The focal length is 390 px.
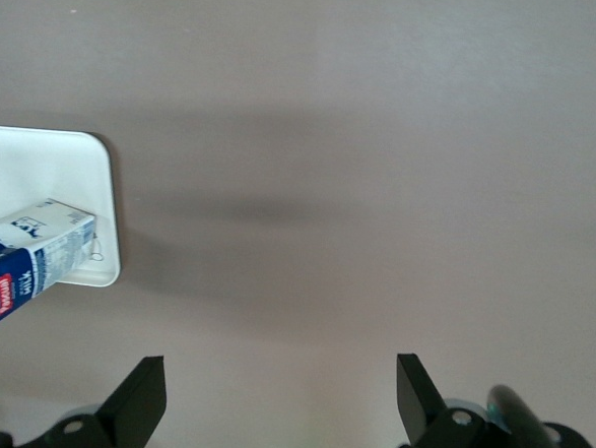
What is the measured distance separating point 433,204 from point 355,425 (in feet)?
1.18

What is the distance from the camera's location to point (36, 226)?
1.563 feet

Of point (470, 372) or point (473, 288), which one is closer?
point (473, 288)

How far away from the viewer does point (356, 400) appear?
0.58 metres

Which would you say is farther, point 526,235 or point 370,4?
point 526,235

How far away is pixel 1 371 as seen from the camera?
0.67 meters

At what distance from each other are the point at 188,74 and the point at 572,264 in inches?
20.24

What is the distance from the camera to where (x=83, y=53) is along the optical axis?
0.47 m

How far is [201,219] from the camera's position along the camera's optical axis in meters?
0.52

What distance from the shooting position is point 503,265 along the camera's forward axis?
18.87 inches

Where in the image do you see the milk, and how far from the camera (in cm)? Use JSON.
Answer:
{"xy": [25, 263], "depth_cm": 43.5}

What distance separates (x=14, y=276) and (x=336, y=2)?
0.45m

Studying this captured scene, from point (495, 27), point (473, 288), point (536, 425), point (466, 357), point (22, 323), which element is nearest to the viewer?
point (536, 425)

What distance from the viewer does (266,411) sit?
2.017 feet

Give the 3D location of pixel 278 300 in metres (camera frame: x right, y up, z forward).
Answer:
(-0.026, -0.105, 0.544)

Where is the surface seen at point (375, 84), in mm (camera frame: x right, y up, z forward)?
(86, 156, 434)

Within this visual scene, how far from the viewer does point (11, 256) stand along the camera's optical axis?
422 mm

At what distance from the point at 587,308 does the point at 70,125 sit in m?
0.69
